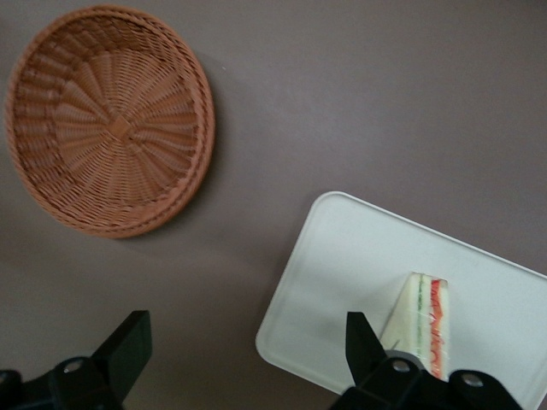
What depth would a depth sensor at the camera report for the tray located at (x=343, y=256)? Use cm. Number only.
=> 45.3
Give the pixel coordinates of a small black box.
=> No small black box visible.
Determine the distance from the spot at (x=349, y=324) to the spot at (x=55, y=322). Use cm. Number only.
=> 55.5
